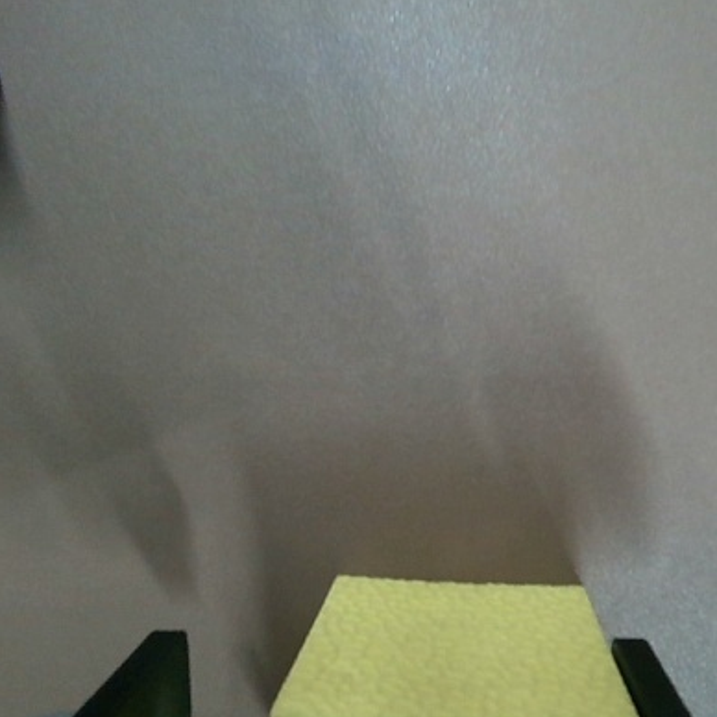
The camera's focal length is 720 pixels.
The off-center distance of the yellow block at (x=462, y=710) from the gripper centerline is 13 mm right.
